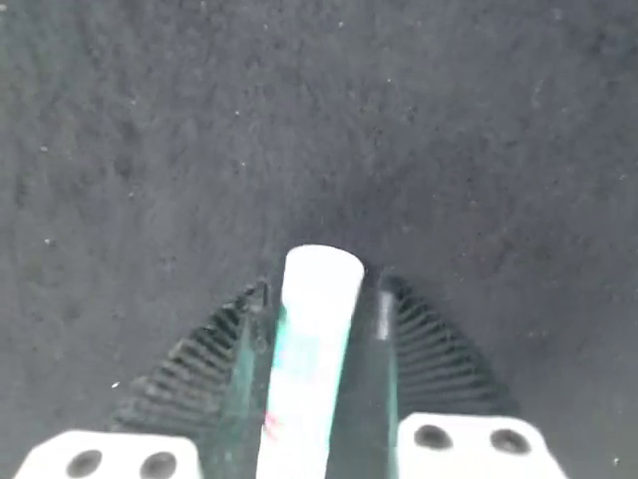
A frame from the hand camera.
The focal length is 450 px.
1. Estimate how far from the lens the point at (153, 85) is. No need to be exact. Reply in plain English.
Seen from the camera, the point at (153, 85) lies at a depth of 11 centimeters.
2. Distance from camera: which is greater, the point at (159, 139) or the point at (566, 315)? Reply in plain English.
Comparing how far the point at (159, 139) and the point at (566, 315) are from the camera, the farther is the point at (566, 315).
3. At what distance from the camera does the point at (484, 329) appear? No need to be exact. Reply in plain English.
The point at (484, 329) has a depth from the camera of 14 centimeters.
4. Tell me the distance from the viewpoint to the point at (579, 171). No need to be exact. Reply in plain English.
The point at (579, 171) is at a depth of 13 centimeters.
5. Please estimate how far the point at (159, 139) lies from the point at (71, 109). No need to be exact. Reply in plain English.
The point at (159, 139) and the point at (71, 109) are 2 centimeters apart.
